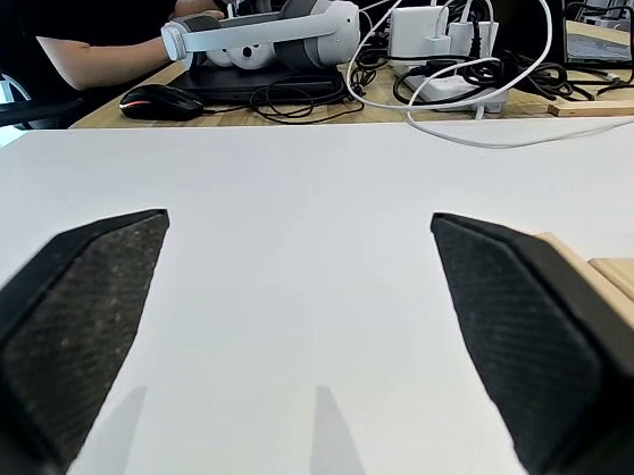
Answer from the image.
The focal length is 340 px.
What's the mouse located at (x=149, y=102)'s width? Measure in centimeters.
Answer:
~4.9 centimetres
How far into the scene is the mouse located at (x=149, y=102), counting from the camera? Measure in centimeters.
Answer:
~47.1 centimetres
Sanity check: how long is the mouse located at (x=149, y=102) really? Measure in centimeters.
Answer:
~11.7 centimetres
